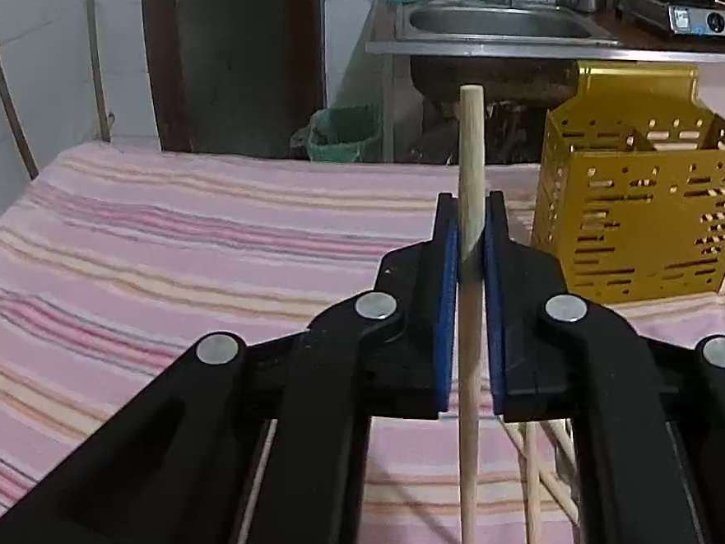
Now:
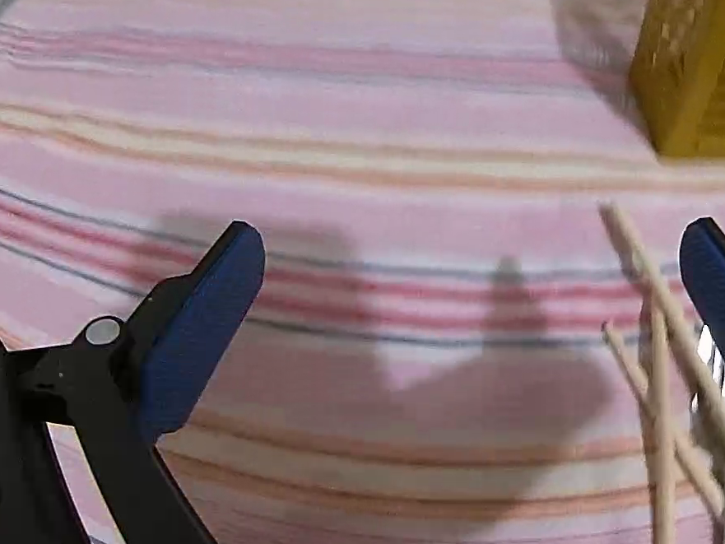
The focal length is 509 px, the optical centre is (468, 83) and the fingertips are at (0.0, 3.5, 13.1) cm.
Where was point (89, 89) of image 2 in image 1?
[132, 250]
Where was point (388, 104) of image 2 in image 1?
[357, 275]
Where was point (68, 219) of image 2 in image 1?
[129, 338]
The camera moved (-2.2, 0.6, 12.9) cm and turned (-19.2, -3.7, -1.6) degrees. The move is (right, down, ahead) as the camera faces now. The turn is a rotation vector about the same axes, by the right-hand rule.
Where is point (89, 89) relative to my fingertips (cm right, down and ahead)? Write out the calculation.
Match in image 1: (132, 250)
Lens distortion: significant, but it mostly cancels in the depth
Corrected for the turn = (132, 250) rotated by (19.2, 3.7, 1.6) degrees = (189, 63)
Disparity in x = 189 - 89 = 100 px
Pixels from centre = 189 - 468 = -279 px
Depth = (focal length * move right - pixels from centre * move ahead) / disparity = (509 * (-2.2) - (-279) * 12.9) / 100 = (-1119.8 - (-3599.1)) / 100 = 2479.3 / 100 = 24.8 cm
Right of the camera ≈ -23.2 cm
Down from the camera ≈ 0.4 cm
From the fingertips = (right, down, depth) - fingertips = (-23.2, 0.4, 24.8) - (0.0, 3.5, 13.1) = (-23.2, -3.1, 11.7) cm
Would closing now pinch that exact spot? no
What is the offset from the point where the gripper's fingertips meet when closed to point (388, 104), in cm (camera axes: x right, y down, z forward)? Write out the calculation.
Match in image 1: (357, 275)
Lens distortion: too large to triangulate
Depth by eye ≈ 26.3 cm
Right of the camera = (x - centre x) * depth / focal length = (388 - 468) * 26.3 / 509 = -4.1 cm
Down from the camera = (y - centre y) * depth / focal length = (104 - 83) * 26.3 / 509 = 1.1 cm
From the fingertips = (right, down, depth) - fingertips = (-4.1, 1.1, 26.3) - (0.0, 3.5, 13.1) = (-4.1, -2.4, 13.2) cm
Would closing now pinch that exact spot? no
